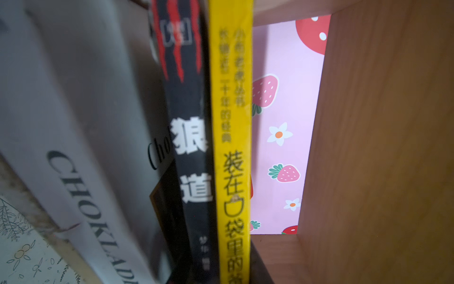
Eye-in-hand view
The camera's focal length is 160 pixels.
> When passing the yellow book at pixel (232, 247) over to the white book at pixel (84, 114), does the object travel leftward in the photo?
yes
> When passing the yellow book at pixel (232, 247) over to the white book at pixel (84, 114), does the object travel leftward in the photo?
yes
